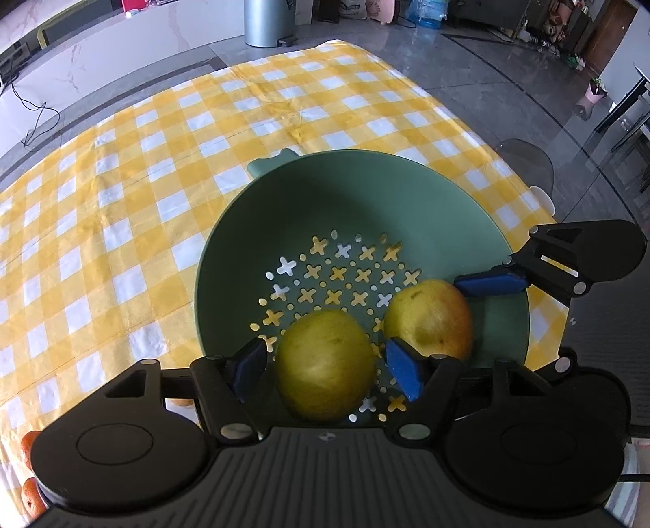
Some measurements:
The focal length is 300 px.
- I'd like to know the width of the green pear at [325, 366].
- 5.8 cm wide.
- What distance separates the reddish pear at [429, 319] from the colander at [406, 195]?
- Somewhere around 9.5 cm.
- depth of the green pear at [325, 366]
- Maybe 14.8 cm.
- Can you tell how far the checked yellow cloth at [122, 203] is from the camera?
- Its depth is about 25.1 cm.
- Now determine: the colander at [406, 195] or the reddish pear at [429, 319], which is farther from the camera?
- The colander lies farther out.
